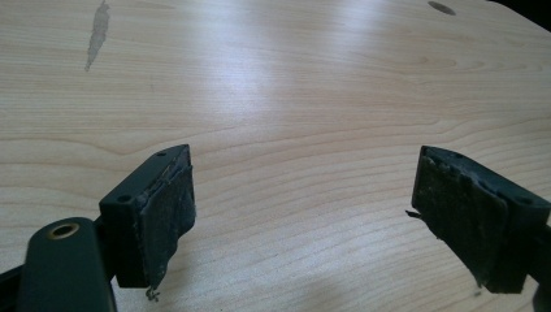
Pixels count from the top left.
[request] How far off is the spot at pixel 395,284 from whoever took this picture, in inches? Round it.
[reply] Roughly 5 inches
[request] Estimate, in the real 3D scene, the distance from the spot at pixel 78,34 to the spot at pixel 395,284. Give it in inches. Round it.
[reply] Roughly 9 inches
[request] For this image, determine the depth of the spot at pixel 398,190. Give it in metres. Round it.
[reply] Roughly 0.16 metres
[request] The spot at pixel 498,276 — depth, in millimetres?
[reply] Roughly 69 millimetres
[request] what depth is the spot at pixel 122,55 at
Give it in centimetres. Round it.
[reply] Roughly 18 centimetres
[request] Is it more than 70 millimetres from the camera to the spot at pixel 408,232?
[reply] Yes
